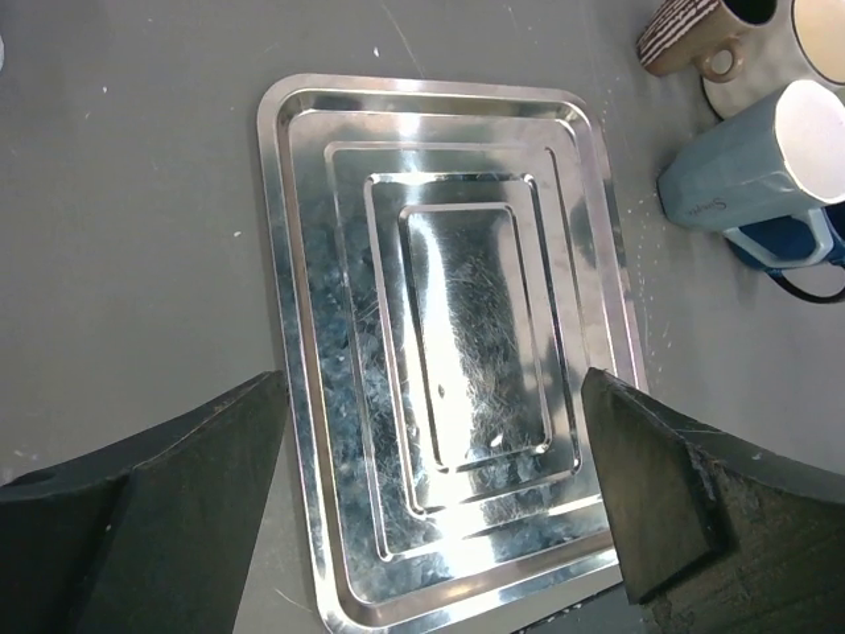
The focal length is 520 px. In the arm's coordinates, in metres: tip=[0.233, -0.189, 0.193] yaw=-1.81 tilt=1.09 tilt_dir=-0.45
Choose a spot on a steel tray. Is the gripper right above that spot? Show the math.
Steel tray: at (284, 266)
Going straight down, the gripper lands at: (326, 398)
Offset right in the picture ≈ -0.028 m
Offset up in the picture ≈ 0.078 m
Picture right, in the arm's axes = (cos(yaw), sin(yaw)) = (cos(-1.81), sin(-1.81)) = (-0.237, -0.972)
Picture up, in the arm's axes = (-sin(yaw), cos(yaw)) = (0.972, -0.237)
Move = offset right * picture right + offset up * picture up = -0.028 * (-0.237, -0.972) + 0.078 * (0.972, -0.237) = (0.082, 0.009) m
Goal = tip + move = (0.233, -0.189) + (0.082, 0.009) = (0.315, -0.180) m
Length of the move = sqrt(0.082^2 + 0.009^2) = 0.082 m
Lined up (within 0.02 m)? 0.082 >= 0.02, so no
